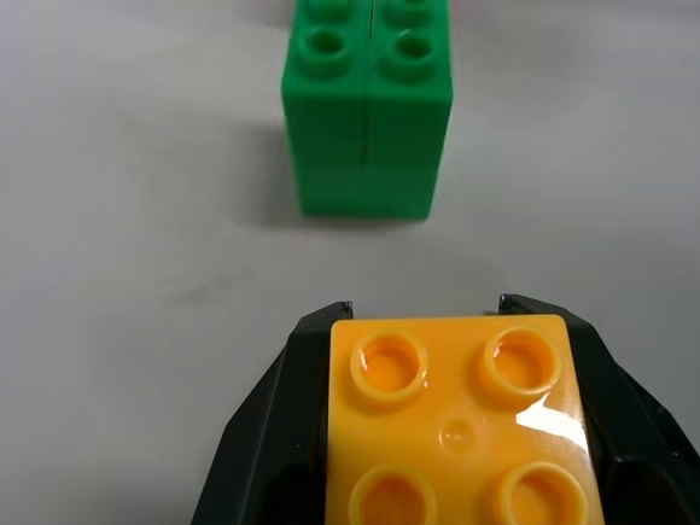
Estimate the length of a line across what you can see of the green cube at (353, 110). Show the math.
Physical size ≈ 3.2 cm
Edges: (284, 110), (450, 110)
Apparent size = 450 - 284 = 166 px
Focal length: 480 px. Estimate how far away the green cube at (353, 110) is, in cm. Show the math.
Distance = focal length · physical size / apparent size = 480 · 3.2 / 166 = 9.3 cm
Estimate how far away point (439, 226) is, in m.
0.119
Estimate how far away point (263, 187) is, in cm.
12.5
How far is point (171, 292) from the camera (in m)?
0.112
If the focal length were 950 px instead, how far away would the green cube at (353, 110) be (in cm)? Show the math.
Distance = focal length · physical size / apparent size = 950 · 3.2 / 166 = 18.3 cm
